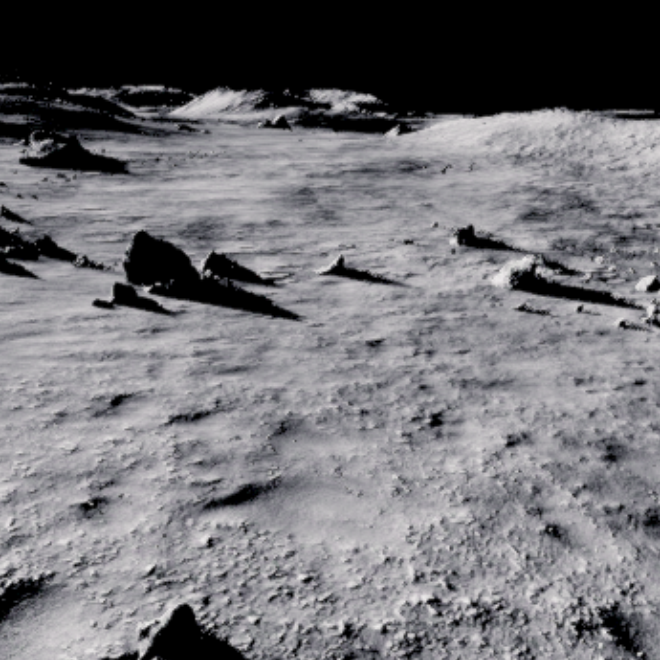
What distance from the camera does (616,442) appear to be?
26.6 ft

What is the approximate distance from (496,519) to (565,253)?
22250 mm

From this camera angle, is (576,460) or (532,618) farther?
(576,460)

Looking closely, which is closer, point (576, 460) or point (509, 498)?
point (509, 498)

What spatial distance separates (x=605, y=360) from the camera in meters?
12.5

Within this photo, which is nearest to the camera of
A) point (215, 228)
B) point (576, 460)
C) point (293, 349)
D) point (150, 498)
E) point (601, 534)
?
point (150, 498)

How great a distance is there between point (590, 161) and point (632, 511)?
69605 millimetres

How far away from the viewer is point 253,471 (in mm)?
5914

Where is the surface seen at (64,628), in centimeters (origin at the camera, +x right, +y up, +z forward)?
(-159, -178, 329)

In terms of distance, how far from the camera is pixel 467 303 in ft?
55.5

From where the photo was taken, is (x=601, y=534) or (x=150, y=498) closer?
(x=150, y=498)

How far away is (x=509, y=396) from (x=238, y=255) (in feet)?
45.7

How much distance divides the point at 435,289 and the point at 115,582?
1530 centimetres

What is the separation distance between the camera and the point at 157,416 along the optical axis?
705cm

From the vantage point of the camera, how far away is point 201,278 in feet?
56.9

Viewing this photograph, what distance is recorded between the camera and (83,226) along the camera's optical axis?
25.0m

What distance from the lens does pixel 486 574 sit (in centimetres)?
464

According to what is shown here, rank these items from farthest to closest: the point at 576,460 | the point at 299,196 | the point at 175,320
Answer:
the point at 299,196, the point at 175,320, the point at 576,460

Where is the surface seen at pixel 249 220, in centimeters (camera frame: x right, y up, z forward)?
(-387, 488, 2966)

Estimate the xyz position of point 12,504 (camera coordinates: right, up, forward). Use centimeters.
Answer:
(-262, -142, 465)

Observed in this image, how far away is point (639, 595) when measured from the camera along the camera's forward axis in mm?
4696

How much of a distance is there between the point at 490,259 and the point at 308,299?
1026cm

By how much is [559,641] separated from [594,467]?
3629mm
